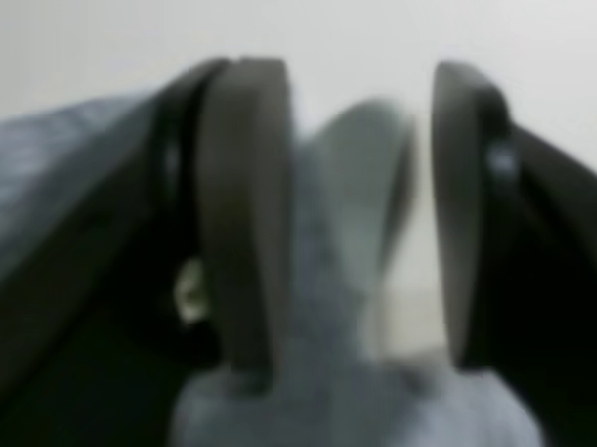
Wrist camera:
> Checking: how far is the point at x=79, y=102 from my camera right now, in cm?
12 cm.
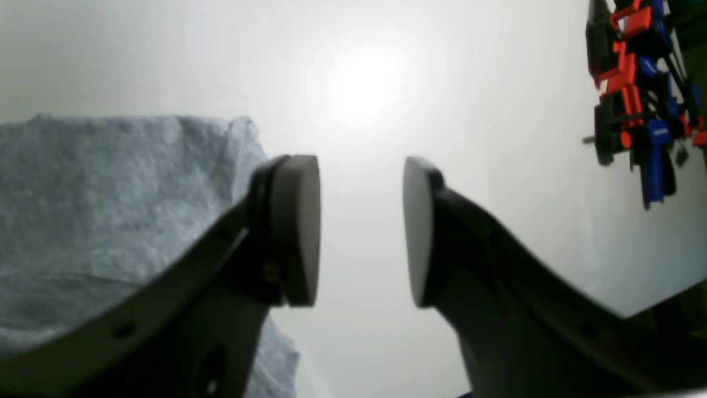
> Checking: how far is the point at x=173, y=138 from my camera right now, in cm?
17 cm.
